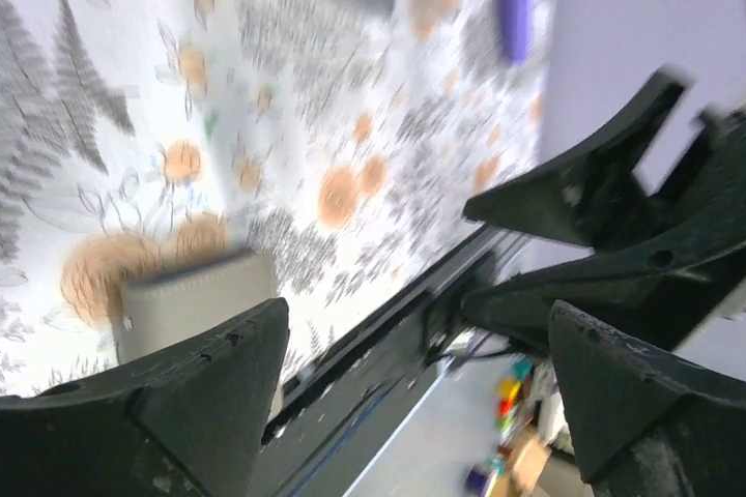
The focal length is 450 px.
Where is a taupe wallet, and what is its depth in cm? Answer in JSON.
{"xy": [183, 300], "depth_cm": 20.8}
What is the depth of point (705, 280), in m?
0.16
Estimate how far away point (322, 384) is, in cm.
33.5
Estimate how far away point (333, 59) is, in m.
0.28
